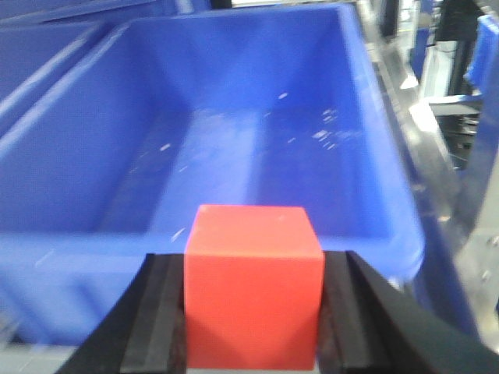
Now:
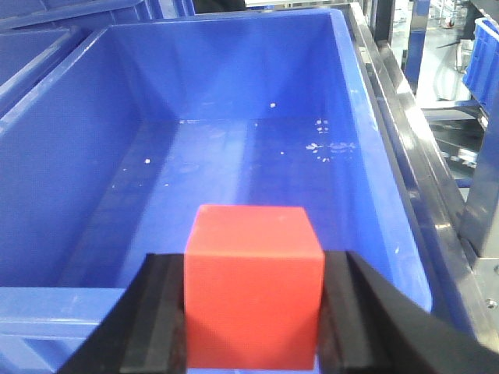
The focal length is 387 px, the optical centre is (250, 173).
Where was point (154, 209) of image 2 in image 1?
[172, 190]
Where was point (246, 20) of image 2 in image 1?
[259, 15]
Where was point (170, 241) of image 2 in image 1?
[187, 219]
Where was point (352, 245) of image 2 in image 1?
[355, 222]
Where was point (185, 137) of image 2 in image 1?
[199, 126]
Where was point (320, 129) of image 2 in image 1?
[327, 119]
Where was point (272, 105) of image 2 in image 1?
[283, 95]
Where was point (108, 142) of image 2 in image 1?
[129, 129]
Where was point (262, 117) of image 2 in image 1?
[273, 107]
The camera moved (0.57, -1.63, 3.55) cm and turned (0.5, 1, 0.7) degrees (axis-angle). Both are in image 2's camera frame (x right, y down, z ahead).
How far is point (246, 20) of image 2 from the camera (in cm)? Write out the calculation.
Match in image 1: (259, 15)
Lens distortion: small
Without the rotation = (259, 15) rotated by (-0.5, -1, -0.7) degrees = (250, 19)
Parallax in x = 250 - 246 = 4 px, too small to triangulate
Depth by eye ≈ 56.4 cm
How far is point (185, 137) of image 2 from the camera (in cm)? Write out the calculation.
Match in image 1: (199, 126)
Lens distortion: small
Without the rotation = (199, 126) rotated by (-0.5, -1, -0.7) degrees = (192, 130)
Parallax in x = 192 - 185 = 7 px, too small to triangulate
Depth by eye ≈ 62.8 cm
